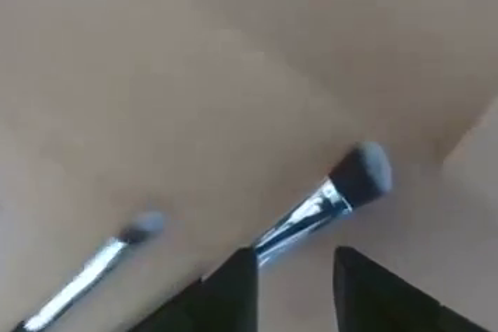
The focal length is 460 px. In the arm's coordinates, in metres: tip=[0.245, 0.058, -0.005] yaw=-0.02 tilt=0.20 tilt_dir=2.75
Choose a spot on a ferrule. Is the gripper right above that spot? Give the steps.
Ferrule: at (298, 220)
Spot straight below the gripper: (316, 229)
Gap right in the picture ~ -0.006 m
Gap up in the picture ~ 0.002 m
Picture right, in the arm's axes = (cos(yaw), sin(yaw)) = (cos(-0.02), sin(-0.02)) = (1.000, -0.020)
Picture up, in the arm's axes = (-sin(yaw), cos(yaw)) = (0.020, 1.000)
Move = gap right * picture right + gap up * picture up = -0.006 * (1.000, -0.020) + 0.002 * (0.020, 1.000) = (-0.006, 0.002) m
Goal = tip + move = (0.245, 0.058) + (-0.006, 0.002) = (0.239, 0.060) m
Distance to move = sqrt((-0.006)**2 + 0.002**2) = 0.006 m
Lined up (within 0.02 m)? 0.006 < 0.02, so yes
